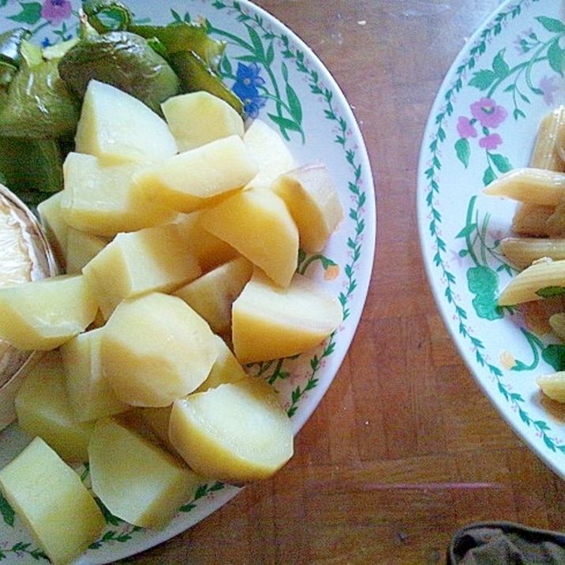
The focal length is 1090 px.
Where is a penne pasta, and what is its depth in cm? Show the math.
Location: (532, 220)
Opposite edges: (512, 226), (554, 211)
Span in pixels = sqrt((554 - 512)^2 + (226 - 211)^2) = 45 px
Real span ≈ 1.9 cm
Depth = focal length * real span / span in pixels = 1090 * 1.9 / 45 = 46.0 cm
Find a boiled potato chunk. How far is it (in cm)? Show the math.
Location: (198, 174)
Opposite edges: (140, 190), (252, 159)
Span in pixels = sqrt((252 - 140)^2 + (190 - 159)^2) = 116 px
Real span ≈ 4.4 cm
Depth = focal length * real span / span in pixels = 1090 * 4.4 / 116 = 41.3 cm
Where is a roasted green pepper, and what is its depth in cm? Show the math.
Location: (120, 67)
Opposite edges: (65, 54), (178, 81)
Span in pixels = sqrt((178 - 65)^2 + (81 - 54)^2) = 116 px
Real span ≈ 4.9 cm
Depth = focal length * real span / span in pixels = 1090 * 4.9 / 116 = 46.0 cm
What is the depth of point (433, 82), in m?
0.535
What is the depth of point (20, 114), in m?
0.463
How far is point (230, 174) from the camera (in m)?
0.415
